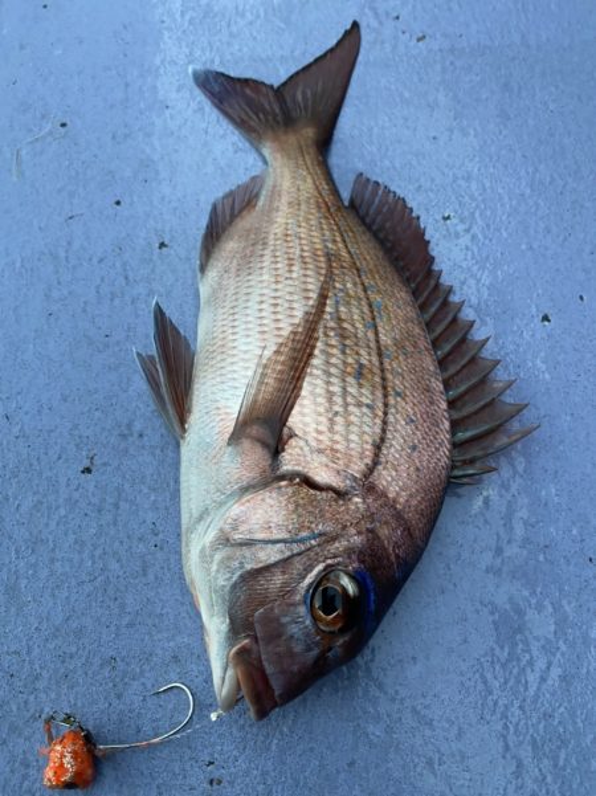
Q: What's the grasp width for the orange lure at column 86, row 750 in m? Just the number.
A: 0.031
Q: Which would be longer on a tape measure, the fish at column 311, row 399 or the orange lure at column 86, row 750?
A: fish
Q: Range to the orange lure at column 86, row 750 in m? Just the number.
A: 0.519
